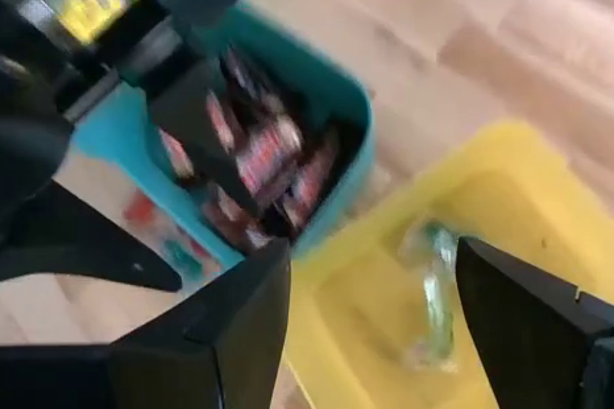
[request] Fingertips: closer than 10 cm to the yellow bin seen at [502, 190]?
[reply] No.
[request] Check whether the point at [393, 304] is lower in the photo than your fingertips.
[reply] Yes.
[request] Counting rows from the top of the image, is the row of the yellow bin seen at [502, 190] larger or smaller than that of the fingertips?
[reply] Smaller.
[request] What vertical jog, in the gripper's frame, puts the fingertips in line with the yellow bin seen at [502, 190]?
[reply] Down by 5.1 cm.
